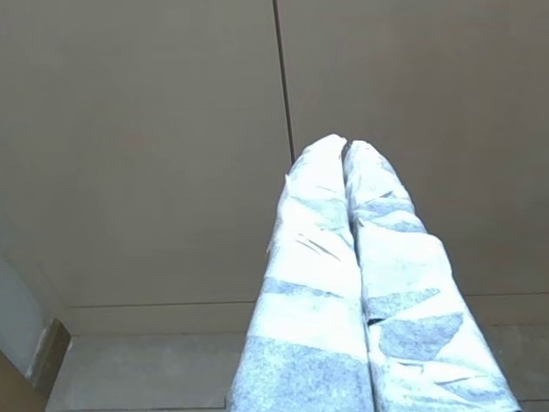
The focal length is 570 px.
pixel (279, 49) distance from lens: 655 mm.
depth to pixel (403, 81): 682 mm.
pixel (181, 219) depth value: 880 mm.
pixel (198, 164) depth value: 794 mm.
